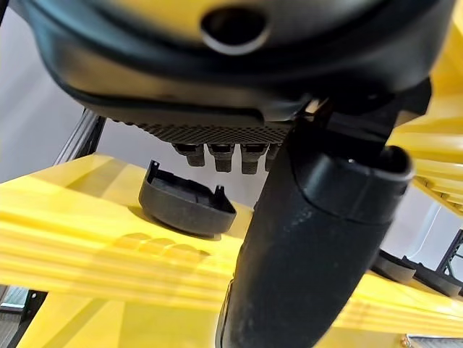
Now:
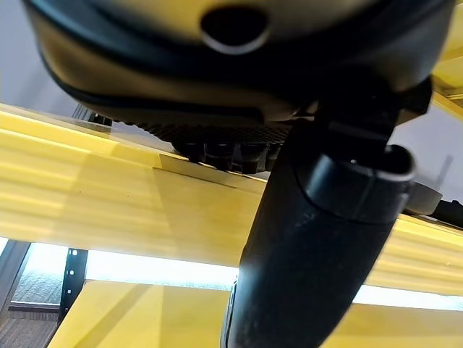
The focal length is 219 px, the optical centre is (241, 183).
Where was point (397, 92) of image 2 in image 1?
on the gripper
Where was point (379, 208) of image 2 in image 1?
on the gripper
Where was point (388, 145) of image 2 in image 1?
on the gripper
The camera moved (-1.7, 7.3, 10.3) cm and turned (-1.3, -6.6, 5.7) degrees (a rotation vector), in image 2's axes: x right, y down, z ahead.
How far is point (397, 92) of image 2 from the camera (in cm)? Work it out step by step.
Same point in image 1: it moves with the camera, so can't triangulate
Estimated depth ≈ 5.7 cm
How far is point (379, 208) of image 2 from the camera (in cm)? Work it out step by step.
Same point in image 1: it moves with the camera, so can't triangulate
Estimated depth ≈ 5.8 cm
